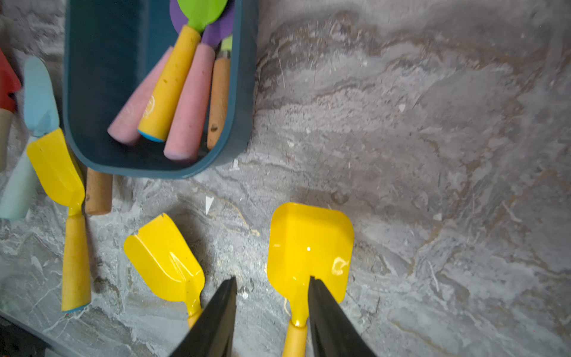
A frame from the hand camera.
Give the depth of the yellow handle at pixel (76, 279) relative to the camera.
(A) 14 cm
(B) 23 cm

B

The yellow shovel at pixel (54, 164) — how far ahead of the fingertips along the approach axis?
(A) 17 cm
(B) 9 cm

A

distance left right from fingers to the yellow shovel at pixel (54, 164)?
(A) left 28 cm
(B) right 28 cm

A

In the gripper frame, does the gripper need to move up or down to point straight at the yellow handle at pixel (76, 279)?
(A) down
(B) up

A

